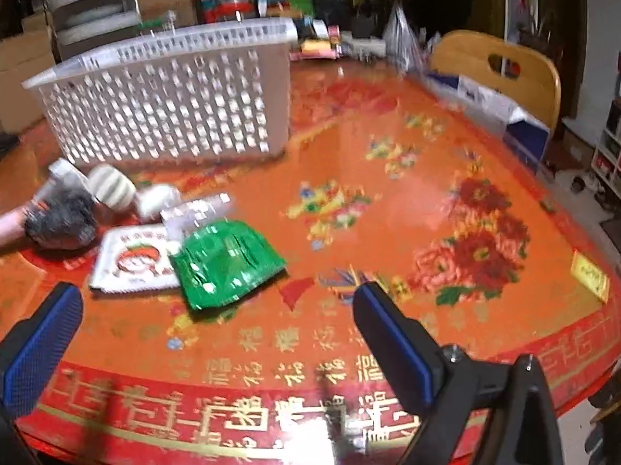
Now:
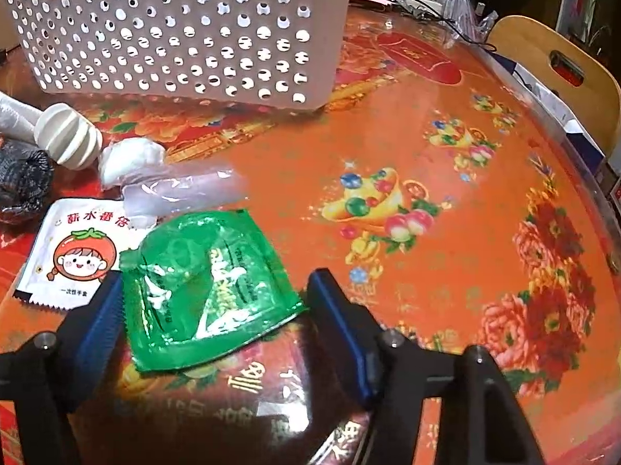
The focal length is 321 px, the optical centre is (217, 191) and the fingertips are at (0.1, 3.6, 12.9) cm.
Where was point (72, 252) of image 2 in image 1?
[129, 257]
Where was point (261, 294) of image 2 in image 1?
[260, 260]
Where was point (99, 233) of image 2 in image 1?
[145, 244]
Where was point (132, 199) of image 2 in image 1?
[165, 221]
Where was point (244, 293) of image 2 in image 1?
[250, 261]
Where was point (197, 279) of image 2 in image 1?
[220, 257]
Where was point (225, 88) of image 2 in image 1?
[213, 149]
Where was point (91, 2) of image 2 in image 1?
[112, 95]
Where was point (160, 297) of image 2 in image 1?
[200, 269]
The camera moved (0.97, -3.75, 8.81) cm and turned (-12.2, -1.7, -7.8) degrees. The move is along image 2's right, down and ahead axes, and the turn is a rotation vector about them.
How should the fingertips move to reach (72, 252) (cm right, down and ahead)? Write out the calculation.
Same point in image 1: (129, 257)
Lens distortion: large, but it has little effect on this depth
With the camera's turn undone = (129, 257) rotated by (12.2, 1.7, 7.8) degrees = (137, 176)
Parallax in y = 176 - 252 = -76 px
Pixels from centre = 176 - 191 = -15 px
Depth = (focal length * move down - pixels from centre * move ahead) / parallax = (321 * (-3.75) - (-15) * 8.81) / (-76) = (-1203.75 - (-132.15)) / (-76) = -1071.6 / (-76) = 14.1 cm
Right of the camera ~ -7.0 cm
Down from the camera ~ 2.9 cm
From the fingertips = (right, down, depth) - fingertips = (-7.0, 2.9, 14.1) - (0.1, 3.6, 12.9) = (-7.1, -0.7, 1.2) cm
Would the fingertips close on that exact spot? no
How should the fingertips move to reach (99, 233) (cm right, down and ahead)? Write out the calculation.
Same point in image 1: (145, 244)
Lens distortion: small
With the camera's turn undone = (145, 244) rotated by (12.2, 1.7, 7.8) degrees = (154, 166)
Parallax in y = 166 - 233 = -67 px
Pixels from centre = 166 - 191 = -25 px
Depth = (focal length * move down - pixels from centre * move ahead) / parallax = (321 * (-3.75) - (-25) * 8.81) / (-67) = (-1203.75 - (-220.25)) / (-67) = -983.5 / (-67) = 14.7 cm
Right of the camera ~ -5.7 cm
Down from the camera ~ 2.0 cm
From the fingertips = (right, down, depth) - fingertips = (-5.7, 2.0, 14.7) - (0.1, 3.6, 12.9) = (-5.8, -1.6, 1.8) cm
Would the fingertips close on that exact spot? no
